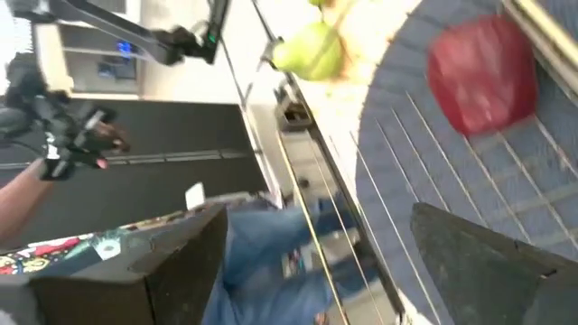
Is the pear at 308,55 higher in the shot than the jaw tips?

yes

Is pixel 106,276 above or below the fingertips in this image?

below

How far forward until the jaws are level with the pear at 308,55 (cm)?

30

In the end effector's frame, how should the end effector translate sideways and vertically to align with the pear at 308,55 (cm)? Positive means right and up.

1, 6

